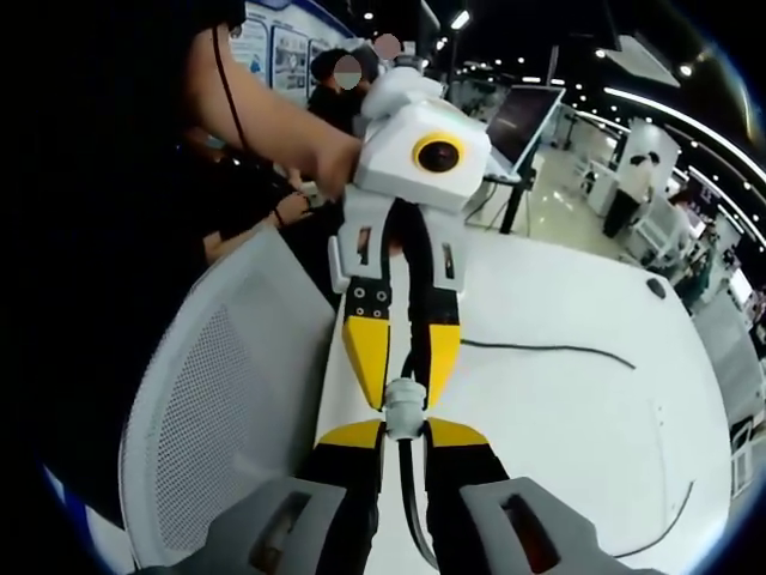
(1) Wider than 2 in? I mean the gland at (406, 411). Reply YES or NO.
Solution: NO.
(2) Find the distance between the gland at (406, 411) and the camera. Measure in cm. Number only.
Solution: 11.1
